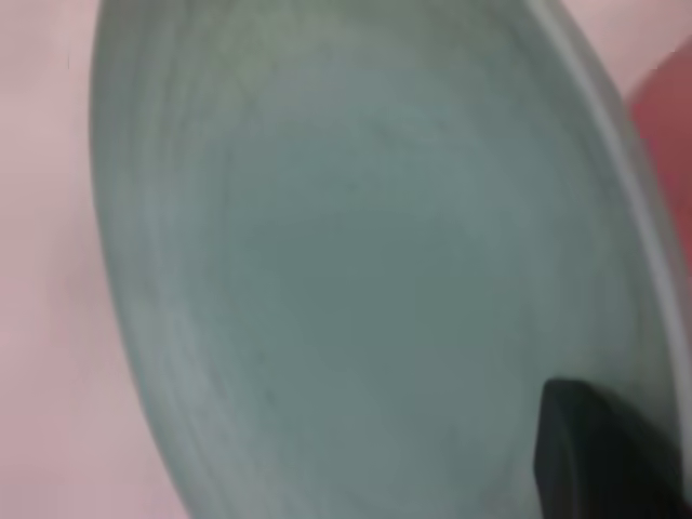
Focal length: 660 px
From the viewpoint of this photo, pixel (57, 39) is 481 mm away.
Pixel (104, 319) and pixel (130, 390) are 49 mm apart.
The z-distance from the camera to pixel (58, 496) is 343 mm.
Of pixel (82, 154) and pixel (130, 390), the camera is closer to pixel (130, 390).
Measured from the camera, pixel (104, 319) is 388 mm away.
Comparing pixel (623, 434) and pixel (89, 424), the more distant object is pixel (89, 424).
